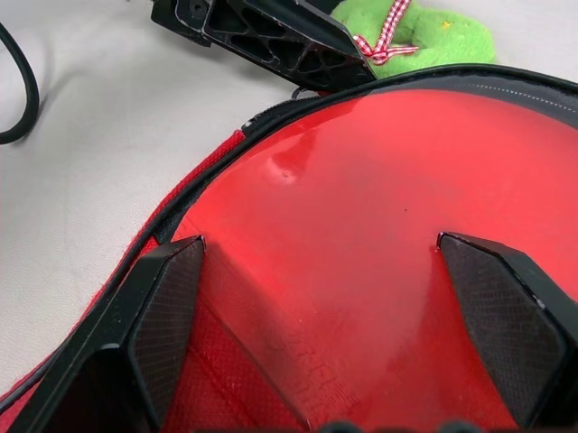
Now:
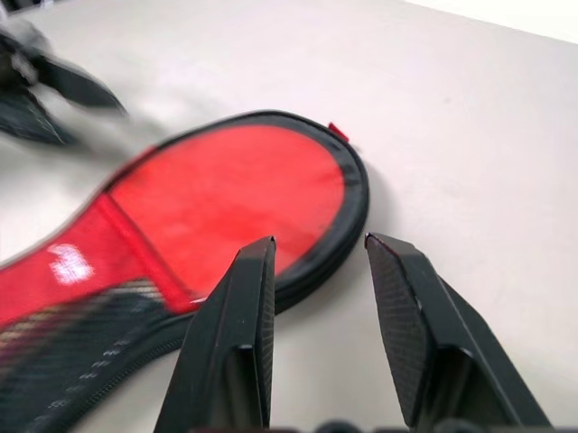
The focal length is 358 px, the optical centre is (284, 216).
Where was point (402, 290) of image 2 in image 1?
on the gripper
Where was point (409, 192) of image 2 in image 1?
out of view
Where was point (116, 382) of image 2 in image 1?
out of view
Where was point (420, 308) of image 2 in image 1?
on the gripper
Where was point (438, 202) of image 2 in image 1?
out of view
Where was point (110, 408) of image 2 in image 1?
out of view
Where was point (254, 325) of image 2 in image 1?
on the gripper
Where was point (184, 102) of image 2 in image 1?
hidden
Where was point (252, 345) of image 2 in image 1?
on the gripper
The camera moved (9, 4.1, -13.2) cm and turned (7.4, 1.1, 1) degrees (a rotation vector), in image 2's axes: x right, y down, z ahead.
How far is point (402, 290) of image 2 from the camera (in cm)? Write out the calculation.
In image 1: it moves with the camera, so can't triangulate
Depth by eye ≈ 7.3 cm
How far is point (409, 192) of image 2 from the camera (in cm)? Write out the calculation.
In image 1: out of view, so can't triangulate
Depth by eye ≈ 24.8 cm
